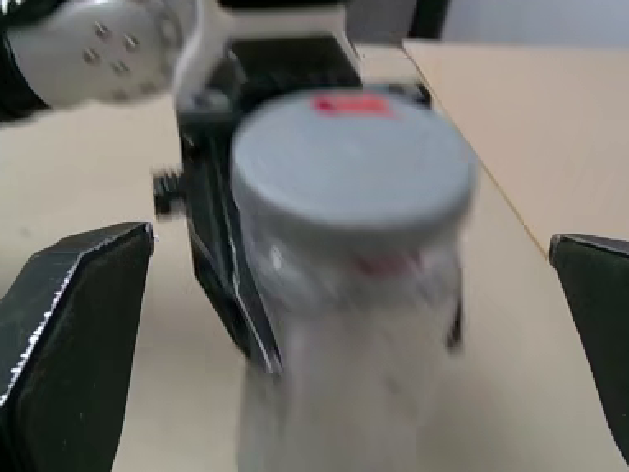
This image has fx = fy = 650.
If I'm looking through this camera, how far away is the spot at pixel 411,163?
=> approximately 5.1 inches
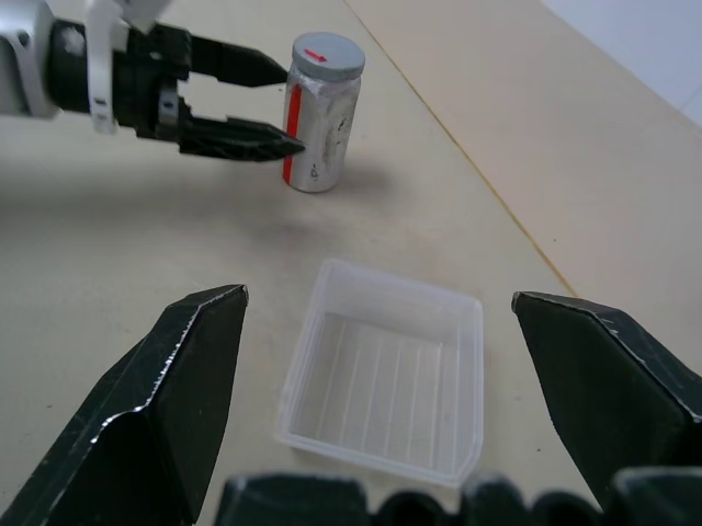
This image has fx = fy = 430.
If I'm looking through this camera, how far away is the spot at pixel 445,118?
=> approximately 17.9 inches
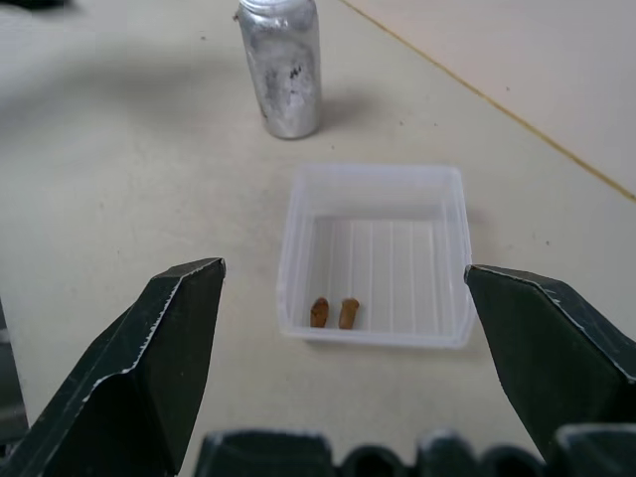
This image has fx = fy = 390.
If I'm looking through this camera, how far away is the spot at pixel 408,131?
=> approximately 12.4 inches
